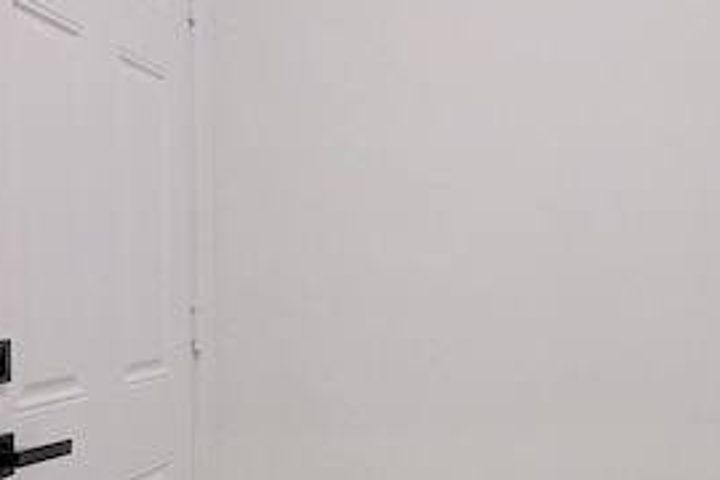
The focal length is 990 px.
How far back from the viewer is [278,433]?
2464 millimetres

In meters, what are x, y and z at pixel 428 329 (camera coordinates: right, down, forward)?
(0.17, 0.22, 2.41)

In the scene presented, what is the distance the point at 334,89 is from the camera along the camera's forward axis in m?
2.48

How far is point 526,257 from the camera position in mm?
2371

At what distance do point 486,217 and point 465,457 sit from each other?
0.59m

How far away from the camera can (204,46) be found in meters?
2.47

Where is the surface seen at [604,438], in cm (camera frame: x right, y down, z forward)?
(59, 48, 232)

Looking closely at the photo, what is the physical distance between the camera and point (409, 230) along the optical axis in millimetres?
2427

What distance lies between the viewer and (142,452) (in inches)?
83.0

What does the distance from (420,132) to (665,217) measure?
2.06 feet

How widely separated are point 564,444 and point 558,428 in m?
0.04

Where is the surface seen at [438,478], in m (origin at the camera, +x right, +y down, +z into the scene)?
(0.19, 0.58, 2.39)

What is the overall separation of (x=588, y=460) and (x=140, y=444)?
40.2 inches

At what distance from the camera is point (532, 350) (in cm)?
236

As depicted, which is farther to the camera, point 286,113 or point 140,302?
point 286,113

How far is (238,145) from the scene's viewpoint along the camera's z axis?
252cm

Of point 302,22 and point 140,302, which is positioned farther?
point 302,22

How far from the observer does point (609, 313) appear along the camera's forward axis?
7.64 feet

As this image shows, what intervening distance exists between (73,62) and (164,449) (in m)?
0.83

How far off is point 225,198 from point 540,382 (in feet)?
2.90
